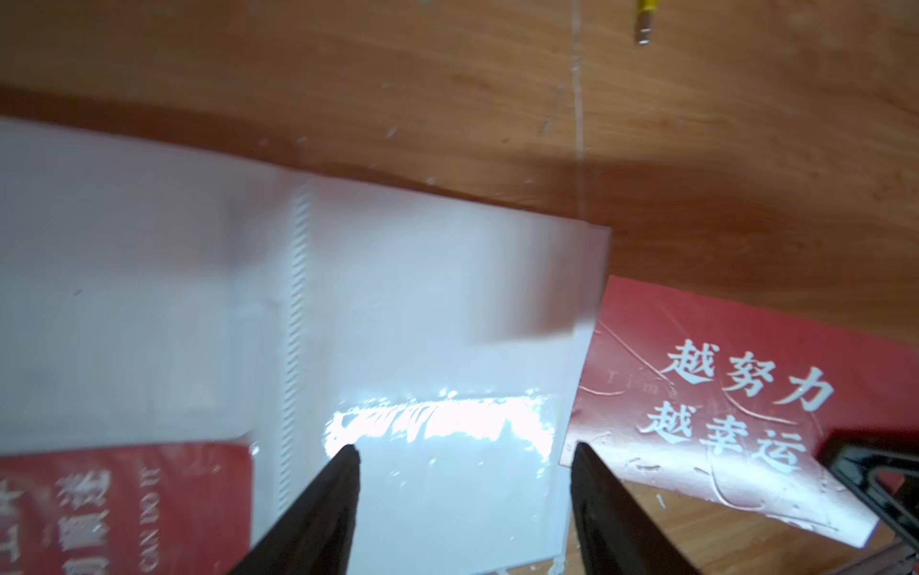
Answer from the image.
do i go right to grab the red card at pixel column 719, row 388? Yes.
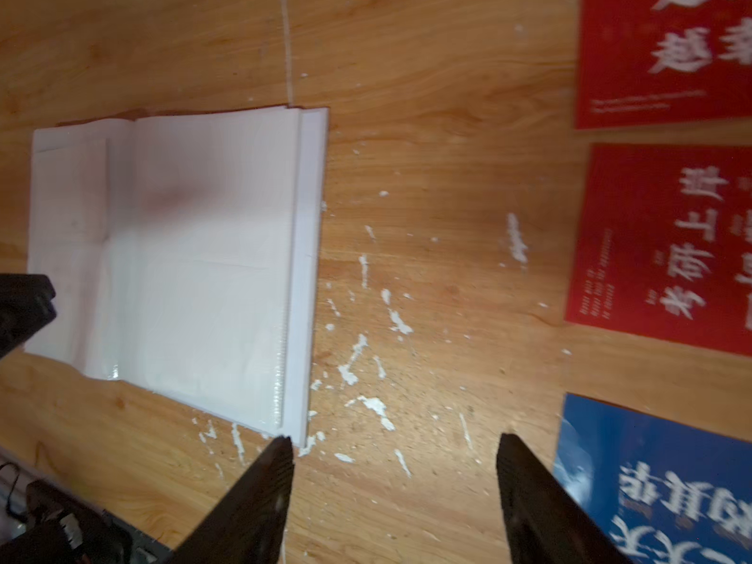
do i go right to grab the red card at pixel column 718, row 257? Yes.
